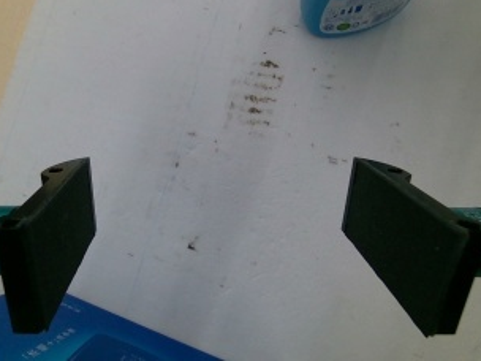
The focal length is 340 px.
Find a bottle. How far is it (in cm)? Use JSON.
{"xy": [347, 7], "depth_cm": 25.9}
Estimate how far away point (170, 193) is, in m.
0.32
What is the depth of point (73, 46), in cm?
35.5
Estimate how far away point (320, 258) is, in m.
0.29
